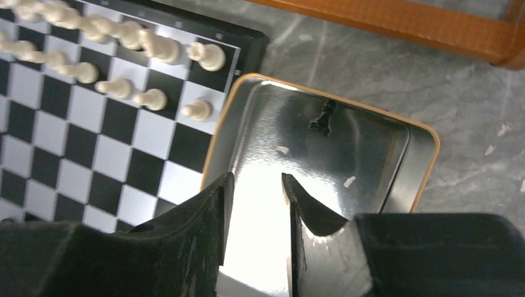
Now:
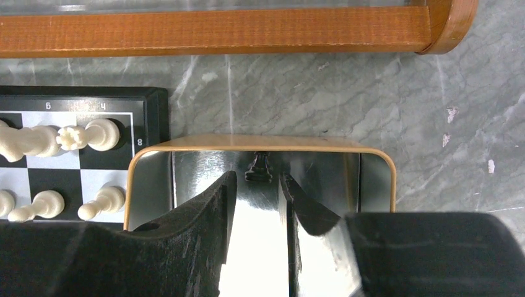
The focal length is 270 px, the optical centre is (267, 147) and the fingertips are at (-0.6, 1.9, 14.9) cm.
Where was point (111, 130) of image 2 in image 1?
[220, 56]
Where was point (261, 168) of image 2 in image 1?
[324, 121]
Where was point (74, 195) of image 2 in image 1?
[175, 98]
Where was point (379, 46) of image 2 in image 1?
[460, 48]
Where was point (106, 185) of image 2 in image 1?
[200, 98]
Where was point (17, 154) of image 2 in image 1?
[154, 53]
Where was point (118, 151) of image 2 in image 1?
[217, 75]
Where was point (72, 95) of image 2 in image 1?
[198, 21]
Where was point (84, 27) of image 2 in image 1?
out of view
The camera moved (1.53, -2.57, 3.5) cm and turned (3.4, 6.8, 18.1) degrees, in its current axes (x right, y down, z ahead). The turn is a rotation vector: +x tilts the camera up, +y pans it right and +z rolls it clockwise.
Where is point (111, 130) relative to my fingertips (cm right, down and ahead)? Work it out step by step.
Same point in image 1: (220, 56)
Lens distortion: small
With the camera's turn undone = (220, 56) rotated by (-3.4, -6.8, -18.1) degrees = (163, 95)
Shift in x = 163 − 111 = 52 px
Pixels from centre = 163 − 267 = -104 px
Depth = (focal length × move right − pixels from centre × move ahead) / shift = (270 × 1.53 − (-104) × 3.5) / 52 = (413.1 − (-364)) / 52 = 777.1 / 52 = 14.9 cm
Right of the camera = (x − centre x) × depth / focal length = (111 − 267) × 14.9 / 270 = -8.6 cm
Down from the camera = (y − centre y) × depth / focal length = (130 − 147) × 14.9 / 270 = -0.9 cm
From the fingertips = (right, down, depth) − fingertips = (-8.6, -0.9, 14.9) − (-0.6, 1.9, 14.9) = (-8.0, -2.8, 0.0) cm
Between the fingers? no
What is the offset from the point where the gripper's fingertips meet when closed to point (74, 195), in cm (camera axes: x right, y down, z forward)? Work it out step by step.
Same point in image 1: (175, 98)
Lens distortion: small
With the camera's turn undone = (175, 98) rotated by (-3.4, -6.8, -18.1) degrees = (130, 150)
Shift in x = 130 − 74 = 56 px
Pixels from centre = 130 − 267 = -137 px
Depth = (focal length × move right − pixels from centre × move ahead) / shift = (270 × 1.53 − (-137) × 3.5) / 56 = (413.1 − (-479.5)) / 56 = 892.6 / 56 = 15.9 cm
Right of the camera ≈ -11.5 cm
Down from the camera ≈ 2.9 cm
From the fingertips = (right, down, depth) − fingertips = (-11.5, 2.9, 15.9) − (-0.6, 1.9, 14.9) = (-10.9, 1.0, 1.0) cm
Between the fingers? no
